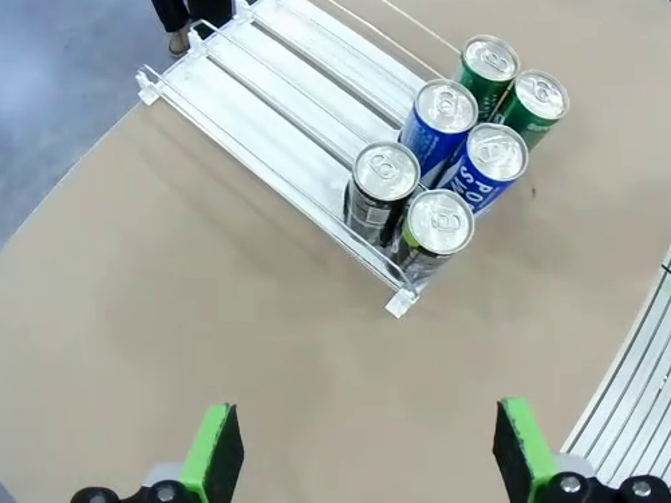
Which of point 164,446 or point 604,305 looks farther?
point 604,305

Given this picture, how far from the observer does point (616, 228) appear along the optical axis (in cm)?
50.5

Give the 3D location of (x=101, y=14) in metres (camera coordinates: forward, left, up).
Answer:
(1.611, 0.951, 0.946)

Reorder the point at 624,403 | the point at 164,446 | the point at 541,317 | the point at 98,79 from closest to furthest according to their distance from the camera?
the point at 164,446 < the point at 541,317 < the point at 624,403 < the point at 98,79

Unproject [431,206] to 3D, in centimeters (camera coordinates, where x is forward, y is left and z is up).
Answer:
(35.8, -7.2, 3.4)

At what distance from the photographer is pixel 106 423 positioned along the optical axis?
1.361 feet

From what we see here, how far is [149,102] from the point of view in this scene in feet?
1.657

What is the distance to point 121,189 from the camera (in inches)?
18.89

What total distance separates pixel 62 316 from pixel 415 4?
56.4 cm

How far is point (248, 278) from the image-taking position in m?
0.462

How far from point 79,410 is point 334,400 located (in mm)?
256

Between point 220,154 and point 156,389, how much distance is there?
249mm

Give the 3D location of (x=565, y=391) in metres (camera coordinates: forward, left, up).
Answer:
(0.449, -0.239, -0.147)

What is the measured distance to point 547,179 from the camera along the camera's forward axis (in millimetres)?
514

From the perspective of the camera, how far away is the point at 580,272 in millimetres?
486

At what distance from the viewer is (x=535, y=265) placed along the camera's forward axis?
0.485 metres

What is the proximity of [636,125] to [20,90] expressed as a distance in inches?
75.57

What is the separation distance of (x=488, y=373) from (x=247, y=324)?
24.1 centimetres

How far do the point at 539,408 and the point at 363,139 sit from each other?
336 millimetres

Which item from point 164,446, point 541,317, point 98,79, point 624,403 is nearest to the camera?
point 164,446

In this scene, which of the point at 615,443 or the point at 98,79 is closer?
the point at 615,443

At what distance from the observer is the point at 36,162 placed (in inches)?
55.77
